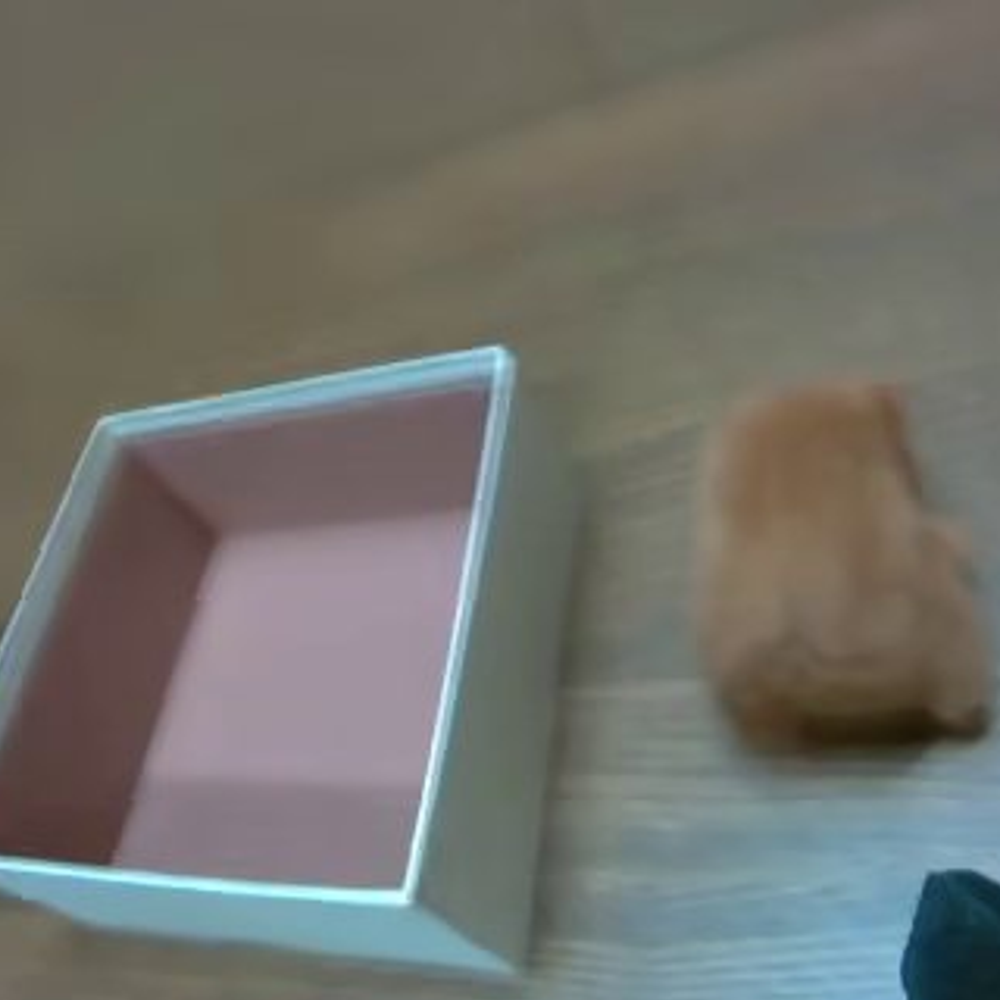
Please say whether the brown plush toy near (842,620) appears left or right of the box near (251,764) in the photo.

right

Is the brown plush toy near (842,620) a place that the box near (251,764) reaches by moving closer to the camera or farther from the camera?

closer

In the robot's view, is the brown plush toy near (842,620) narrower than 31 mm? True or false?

False

